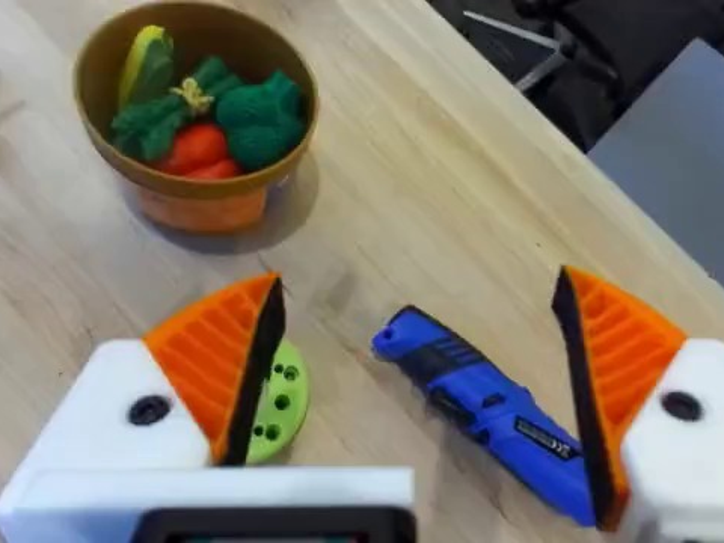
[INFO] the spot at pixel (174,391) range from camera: 4.9 inches.
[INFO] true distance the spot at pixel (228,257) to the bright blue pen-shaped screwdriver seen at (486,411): 8.3 inches.
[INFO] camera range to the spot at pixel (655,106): 46.1 inches.
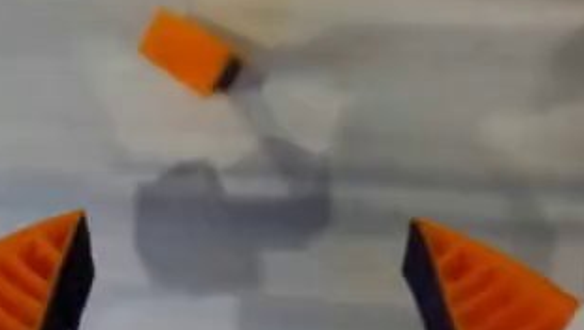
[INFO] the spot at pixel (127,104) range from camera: 12.5 inches.
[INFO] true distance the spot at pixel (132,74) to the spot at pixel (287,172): 3.4 inches.
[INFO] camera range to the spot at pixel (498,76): 12.6 inches.
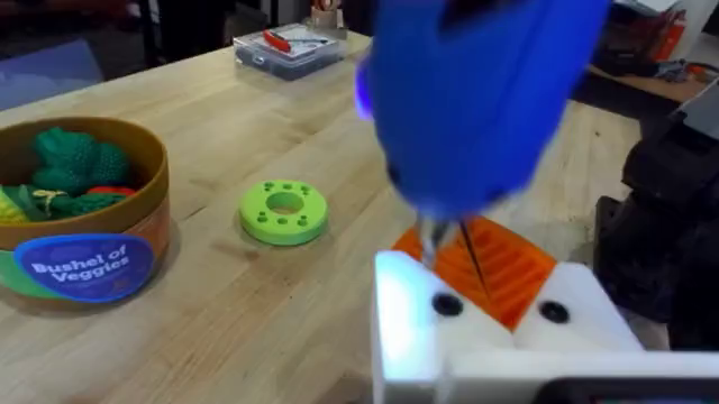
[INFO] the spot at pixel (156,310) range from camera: 12.4 inches.
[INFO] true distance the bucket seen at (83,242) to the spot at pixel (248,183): 8.5 inches.
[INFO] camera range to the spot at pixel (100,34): 112.0 inches.
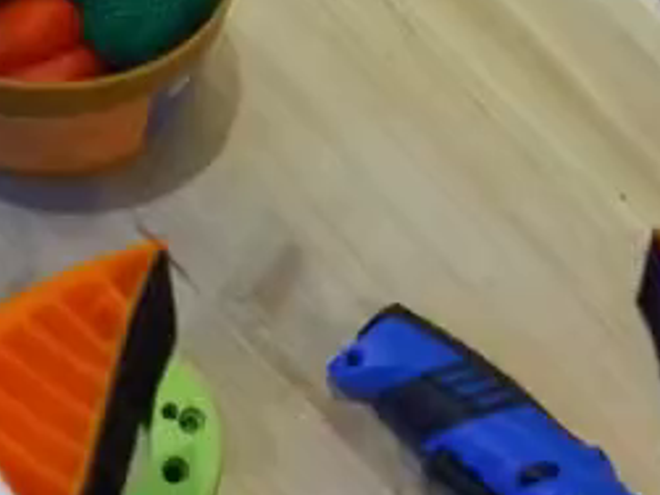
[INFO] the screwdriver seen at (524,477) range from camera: 14.3 inches.
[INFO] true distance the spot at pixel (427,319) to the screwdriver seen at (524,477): 3.5 inches.
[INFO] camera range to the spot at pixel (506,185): 18.2 inches.
